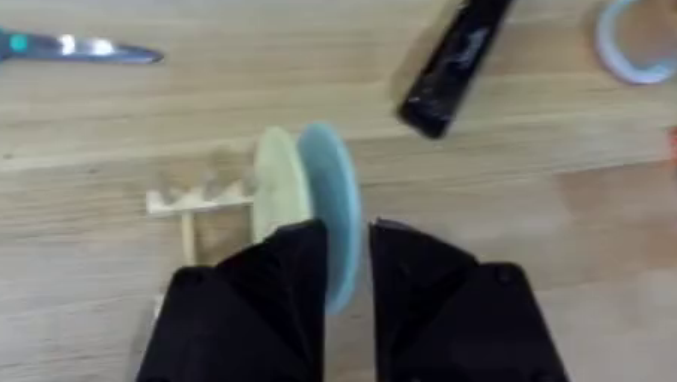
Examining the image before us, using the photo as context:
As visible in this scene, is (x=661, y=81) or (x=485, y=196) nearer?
(x=485, y=196)

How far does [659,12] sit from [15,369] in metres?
0.520

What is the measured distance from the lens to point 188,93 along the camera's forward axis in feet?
1.300

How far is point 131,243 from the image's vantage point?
1.193 ft

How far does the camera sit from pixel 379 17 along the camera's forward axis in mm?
444

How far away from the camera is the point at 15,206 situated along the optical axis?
35.4 centimetres

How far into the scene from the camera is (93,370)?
1.118ft

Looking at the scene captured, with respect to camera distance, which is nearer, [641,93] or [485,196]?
[485,196]

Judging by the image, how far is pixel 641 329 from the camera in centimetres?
42.8

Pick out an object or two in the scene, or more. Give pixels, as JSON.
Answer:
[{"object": "pale grey-blue plate", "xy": [333, 224]}]

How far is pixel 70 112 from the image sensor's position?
376 millimetres

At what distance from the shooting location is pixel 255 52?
0.415 m

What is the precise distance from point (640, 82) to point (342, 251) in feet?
1.143

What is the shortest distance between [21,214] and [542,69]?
0.412 metres

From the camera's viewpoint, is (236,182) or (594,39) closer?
(236,182)

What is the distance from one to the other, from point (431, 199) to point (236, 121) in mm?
157

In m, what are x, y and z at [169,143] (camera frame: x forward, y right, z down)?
(0.384, -0.119, -0.033)

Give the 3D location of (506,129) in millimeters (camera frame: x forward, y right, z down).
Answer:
(445, 137, -51)
